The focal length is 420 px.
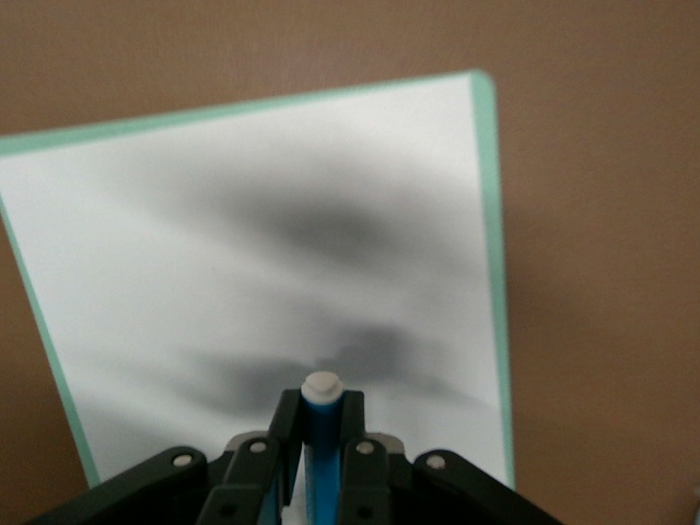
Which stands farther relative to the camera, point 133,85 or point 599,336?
point 599,336

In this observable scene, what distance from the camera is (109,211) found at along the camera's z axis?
19.2cm

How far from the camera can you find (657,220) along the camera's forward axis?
0.19m

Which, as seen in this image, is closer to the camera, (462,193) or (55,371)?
(462,193)

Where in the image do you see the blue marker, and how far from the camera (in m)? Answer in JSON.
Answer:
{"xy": [321, 431], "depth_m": 0.147}

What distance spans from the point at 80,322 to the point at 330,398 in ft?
0.46

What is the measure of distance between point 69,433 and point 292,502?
12.2 cm

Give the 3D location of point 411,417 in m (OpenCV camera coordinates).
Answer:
(0.030, 0.077, 0.213)

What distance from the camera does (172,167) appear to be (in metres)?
0.19

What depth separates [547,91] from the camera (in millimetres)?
181

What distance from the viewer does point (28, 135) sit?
0.19m

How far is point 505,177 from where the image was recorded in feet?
0.62

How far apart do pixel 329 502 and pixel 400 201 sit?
125 millimetres

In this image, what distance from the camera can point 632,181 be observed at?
0.620 ft

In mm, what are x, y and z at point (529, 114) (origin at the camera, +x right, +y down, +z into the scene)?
(77, -65, 183)

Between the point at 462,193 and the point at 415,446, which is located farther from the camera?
the point at 415,446

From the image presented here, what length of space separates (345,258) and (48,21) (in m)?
0.16

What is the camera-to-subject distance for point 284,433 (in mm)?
129
